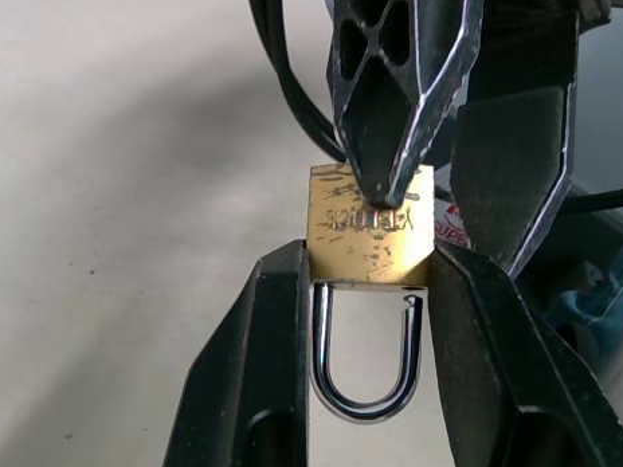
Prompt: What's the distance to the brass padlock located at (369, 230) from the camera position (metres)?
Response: 0.095 metres

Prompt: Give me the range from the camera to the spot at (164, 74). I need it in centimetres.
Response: 31.7 centimetres

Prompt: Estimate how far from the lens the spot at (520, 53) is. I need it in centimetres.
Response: 13.0 centimetres

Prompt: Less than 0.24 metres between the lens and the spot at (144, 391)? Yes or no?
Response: yes

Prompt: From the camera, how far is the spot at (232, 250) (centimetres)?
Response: 24.4 centimetres

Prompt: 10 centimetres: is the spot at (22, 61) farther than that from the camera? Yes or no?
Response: yes

